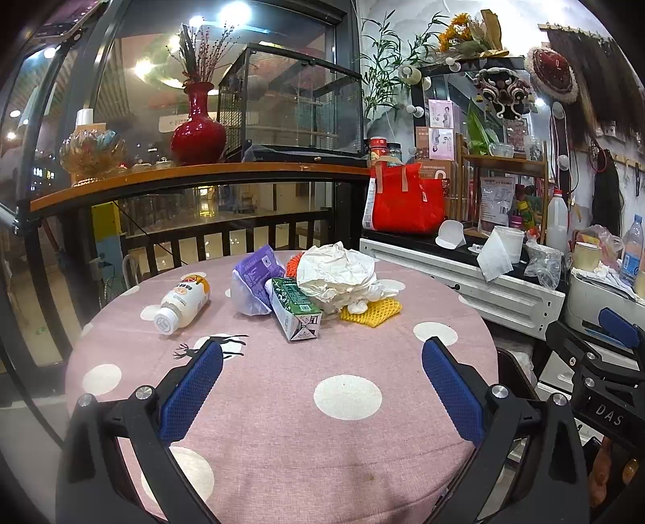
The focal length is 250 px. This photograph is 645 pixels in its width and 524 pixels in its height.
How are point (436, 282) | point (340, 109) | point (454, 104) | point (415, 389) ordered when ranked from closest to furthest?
point (415, 389), point (436, 282), point (454, 104), point (340, 109)

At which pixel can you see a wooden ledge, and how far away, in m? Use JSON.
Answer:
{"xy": [201, 173], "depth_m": 0.567}

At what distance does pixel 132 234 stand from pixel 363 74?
5.107 ft

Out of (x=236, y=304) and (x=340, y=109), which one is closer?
(x=236, y=304)

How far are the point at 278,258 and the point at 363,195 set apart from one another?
91.5cm

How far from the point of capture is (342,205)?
4.918ft

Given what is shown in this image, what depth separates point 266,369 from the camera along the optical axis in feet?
0.904

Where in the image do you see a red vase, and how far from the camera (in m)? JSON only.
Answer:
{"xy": [198, 129], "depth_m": 0.733}

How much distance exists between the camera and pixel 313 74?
0.877 meters

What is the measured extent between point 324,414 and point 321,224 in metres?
1.475

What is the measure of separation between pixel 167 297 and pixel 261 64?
0.983 metres

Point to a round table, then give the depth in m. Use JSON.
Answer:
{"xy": [281, 403], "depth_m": 0.225}

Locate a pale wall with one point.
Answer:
(415,24)

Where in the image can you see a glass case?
(290, 100)

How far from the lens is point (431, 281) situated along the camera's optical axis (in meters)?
0.552

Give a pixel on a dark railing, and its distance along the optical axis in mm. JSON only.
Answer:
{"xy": [226, 233], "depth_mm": 1247}

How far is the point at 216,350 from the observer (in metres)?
0.106

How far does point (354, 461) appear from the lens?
159mm

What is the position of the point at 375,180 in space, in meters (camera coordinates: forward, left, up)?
(0.923, -0.208, 0.357)

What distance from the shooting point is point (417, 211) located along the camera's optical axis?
2.619 ft

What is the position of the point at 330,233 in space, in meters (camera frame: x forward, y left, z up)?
(1.620, -0.045, 0.242)

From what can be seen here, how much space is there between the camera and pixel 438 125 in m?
0.878

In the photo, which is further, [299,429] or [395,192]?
[395,192]
